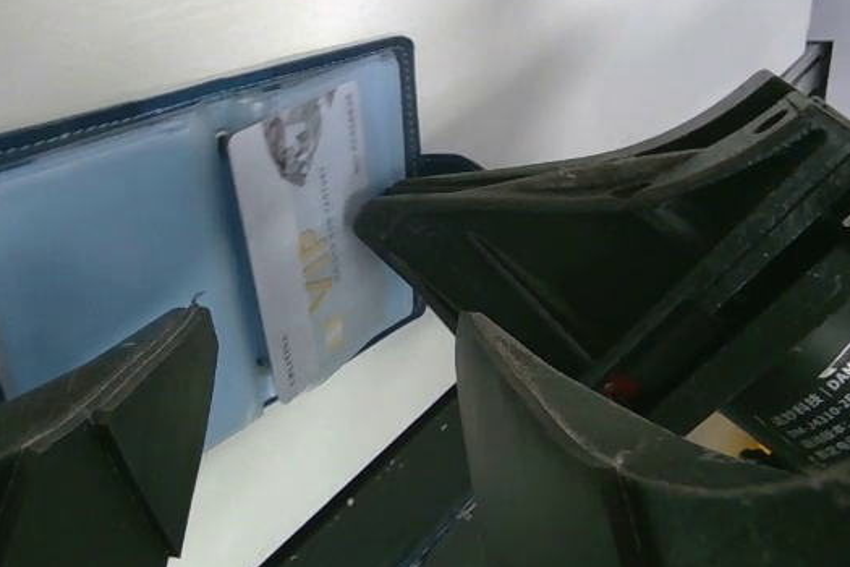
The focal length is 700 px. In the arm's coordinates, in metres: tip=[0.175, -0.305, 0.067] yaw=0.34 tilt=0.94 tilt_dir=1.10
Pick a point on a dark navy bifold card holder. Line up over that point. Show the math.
Dark navy bifold card holder: pixel (65, 227)
Going straight down, the gripper lands at: (197, 264)
Gap right in the picture ≈ -0.034 m
Gap up in the picture ≈ 0.016 m
Picture right, in the arm's axes = (cos(yaw), sin(yaw)) = (cos(0.34), sin(0.34)) = (0.943, 0.333)
Picture up, in the arm's axes = (-sin(yaw), cos(yaw)) = (-0.333, 0.943)
Move = gap right * picture right + gap up * picture up = -0.034 * (0.943, 0.333) + 0.016 * (-0.333, 0.943) = (-0.037, 0.004) m
New position = tip + move = (0.175, -0.305) + (-0.037, 0.004) = (0.138, -0.301) m
Length of the move = sqrt((-0.037)^2 + 0.004^2) = 0.037 m
Lined up already (within 0.02 m)? 0.037 >= 0.02, so no
